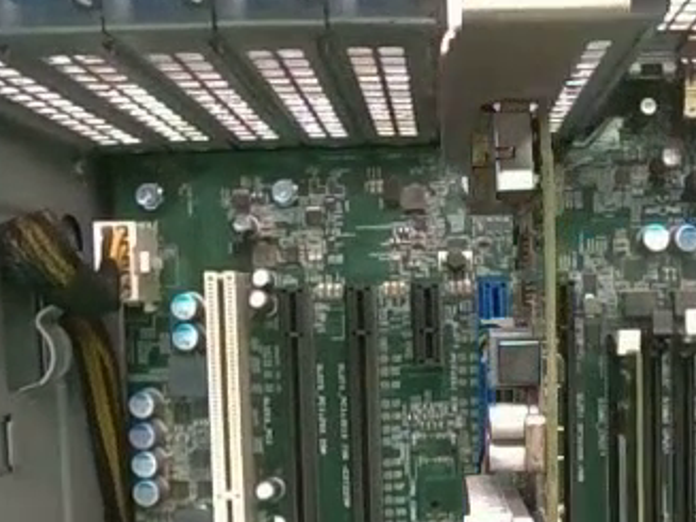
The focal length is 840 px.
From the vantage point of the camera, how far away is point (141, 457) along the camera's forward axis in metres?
0.260

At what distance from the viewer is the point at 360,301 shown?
0.838ft

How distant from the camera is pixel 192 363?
26.3cm

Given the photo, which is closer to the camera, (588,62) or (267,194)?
(588,62)

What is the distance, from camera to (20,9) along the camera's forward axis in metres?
0.165

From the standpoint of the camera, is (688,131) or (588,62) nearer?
(588,62)

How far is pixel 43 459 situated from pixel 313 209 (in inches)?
4.13

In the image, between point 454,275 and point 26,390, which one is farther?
point 454,275

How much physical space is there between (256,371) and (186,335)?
0.024 m

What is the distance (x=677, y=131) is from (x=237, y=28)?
151mm

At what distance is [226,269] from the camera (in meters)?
0.269

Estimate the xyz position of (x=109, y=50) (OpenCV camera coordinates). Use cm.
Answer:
(-4.5, -4.0, 17.5)

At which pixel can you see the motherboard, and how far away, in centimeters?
[316,269], 26.6 centimeters

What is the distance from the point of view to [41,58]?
0.586 feet

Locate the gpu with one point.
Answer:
(509, 484)

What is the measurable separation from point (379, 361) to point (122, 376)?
8.0cm

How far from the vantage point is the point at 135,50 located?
17.5cm

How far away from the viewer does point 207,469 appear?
0.868ft

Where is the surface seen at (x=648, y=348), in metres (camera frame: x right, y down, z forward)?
(0.090, 0.026, 0.242)
